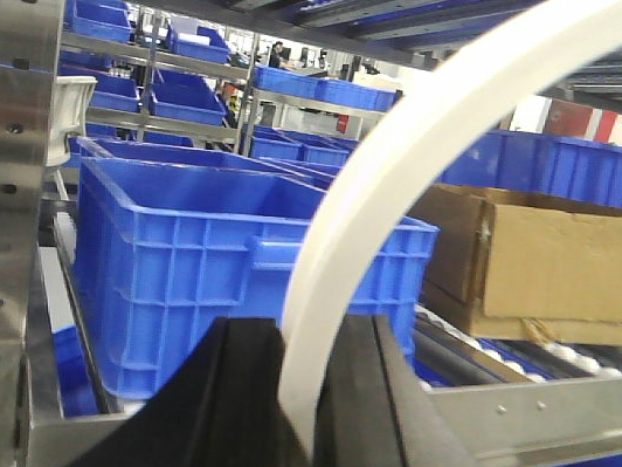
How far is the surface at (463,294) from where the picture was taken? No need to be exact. Looks like 83 cm.
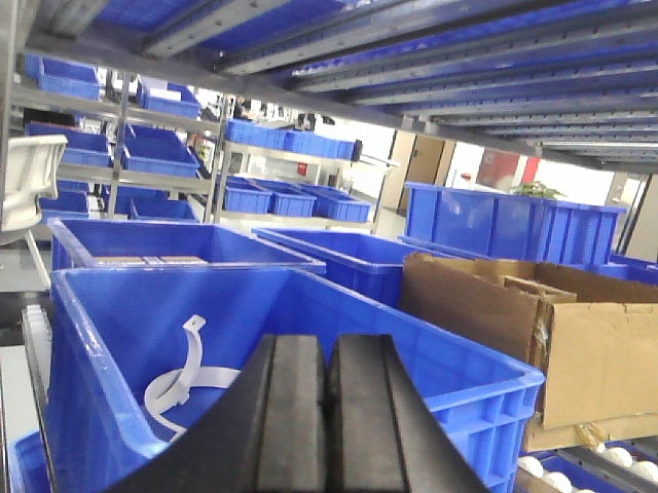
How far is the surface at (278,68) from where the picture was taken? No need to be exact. Looks like 105 cm.
